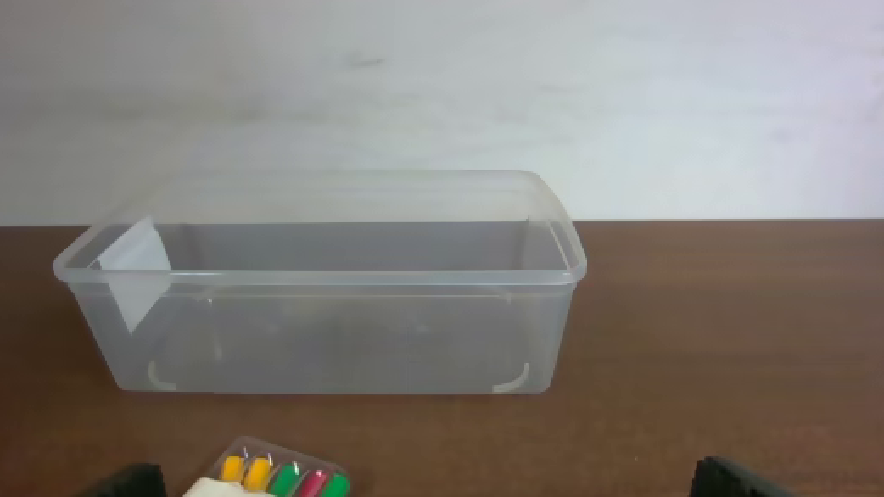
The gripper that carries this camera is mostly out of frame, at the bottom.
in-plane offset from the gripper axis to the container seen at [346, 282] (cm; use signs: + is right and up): [-4.9, -6.1]
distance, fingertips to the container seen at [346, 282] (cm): 23.0
